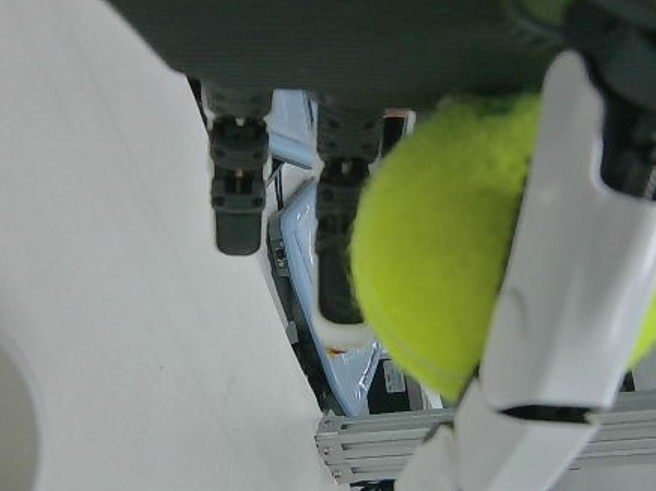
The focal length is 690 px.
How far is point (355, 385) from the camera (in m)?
0.954
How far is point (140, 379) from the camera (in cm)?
45.9
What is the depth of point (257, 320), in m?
0.628
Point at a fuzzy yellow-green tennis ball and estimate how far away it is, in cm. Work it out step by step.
Location: (433, 233)
Opposite edges: (401, 365), (465, 101)
Size in the image = √((465 − 401)² + (365 − 101)²) = 272 px
Physical size ≈ 4.5 cm
Distance = focal length × physical size ÷ size in the image = 690 × 4.5 ÷ 272 = 11.4 cm
